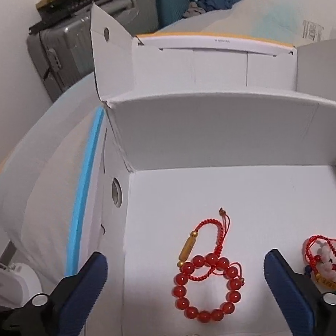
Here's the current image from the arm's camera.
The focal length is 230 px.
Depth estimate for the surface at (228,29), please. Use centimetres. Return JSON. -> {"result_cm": 67}
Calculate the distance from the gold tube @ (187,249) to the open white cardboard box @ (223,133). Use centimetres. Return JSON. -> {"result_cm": 14}
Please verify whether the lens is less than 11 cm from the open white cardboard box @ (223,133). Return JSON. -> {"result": false}
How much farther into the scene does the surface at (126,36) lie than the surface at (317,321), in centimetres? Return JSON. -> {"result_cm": 29}
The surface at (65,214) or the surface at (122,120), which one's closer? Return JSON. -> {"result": "surface at (122,120)"}
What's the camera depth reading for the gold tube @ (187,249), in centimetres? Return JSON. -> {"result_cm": 24}
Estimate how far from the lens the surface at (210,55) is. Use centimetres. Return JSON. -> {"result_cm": 40}
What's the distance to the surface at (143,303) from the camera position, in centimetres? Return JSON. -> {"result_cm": 21}
